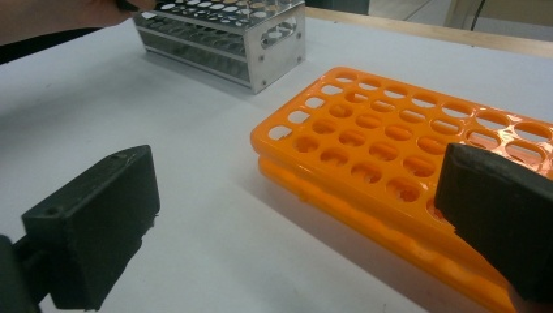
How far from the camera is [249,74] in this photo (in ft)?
1.033

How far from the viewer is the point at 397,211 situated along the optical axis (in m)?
0.149

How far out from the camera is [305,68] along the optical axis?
36.4 cm

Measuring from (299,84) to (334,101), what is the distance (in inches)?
4.90

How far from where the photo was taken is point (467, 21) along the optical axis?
1.301 m

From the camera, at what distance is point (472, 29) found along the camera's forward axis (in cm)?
127.2

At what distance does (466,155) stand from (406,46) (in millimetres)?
367

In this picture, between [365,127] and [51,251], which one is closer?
[51,251]

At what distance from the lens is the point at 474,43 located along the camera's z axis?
0.411 meters

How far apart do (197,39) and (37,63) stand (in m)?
0.308

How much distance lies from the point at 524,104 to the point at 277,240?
0.274 metres

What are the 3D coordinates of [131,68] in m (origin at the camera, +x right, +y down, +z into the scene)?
(-0.212, -0.128, 0.412)

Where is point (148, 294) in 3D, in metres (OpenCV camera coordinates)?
(-0.081, 0.087, 0.178)

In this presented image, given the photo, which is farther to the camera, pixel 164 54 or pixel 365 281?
pixel 164 54

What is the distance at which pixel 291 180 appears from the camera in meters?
0.200

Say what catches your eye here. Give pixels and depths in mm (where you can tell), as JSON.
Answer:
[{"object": "orange rack", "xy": [390, 157], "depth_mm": 179}, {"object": "metal rack", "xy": [241, 39]}]

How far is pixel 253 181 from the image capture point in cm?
23.7
